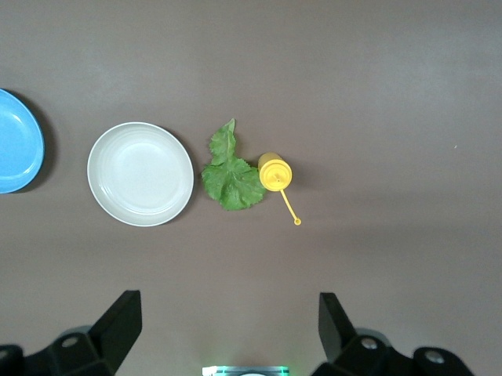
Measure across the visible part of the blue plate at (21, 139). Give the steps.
Actual size ≈ 15.6 cm
Edges: (21, 103), (21, 187)
Size in pixels = 187 - 103 = 84 px
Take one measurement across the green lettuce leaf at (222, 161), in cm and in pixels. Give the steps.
Actual size ≈ 14.8 cm
Edges: (211, 137), (245, 208)
Size in pixels = sqrt((245 - 211)^2 + (208 - 137)^2) = 79 px
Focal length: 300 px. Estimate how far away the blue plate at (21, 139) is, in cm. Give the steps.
Depth = focal length * actual size / size in pixels = 300 * 15.6 / 84 = 55.7 cm
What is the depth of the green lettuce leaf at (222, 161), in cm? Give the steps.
Depth = focal length * actual size / size in pixels = 300 * 14.8 / 79 = 56.2 cm
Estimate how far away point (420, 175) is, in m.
0.584
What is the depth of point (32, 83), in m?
0.552
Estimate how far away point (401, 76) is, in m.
0.545
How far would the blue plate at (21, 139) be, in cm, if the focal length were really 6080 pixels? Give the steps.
Depth = focal length * actual size / size in pixels = 6080 * 15.6 / 84 = 1129.1 cm
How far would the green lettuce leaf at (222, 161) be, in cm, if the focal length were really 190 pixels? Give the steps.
Depth = focal length * actual size / size in pixels = 190 * 14.8 / 79 = 35.6 cm
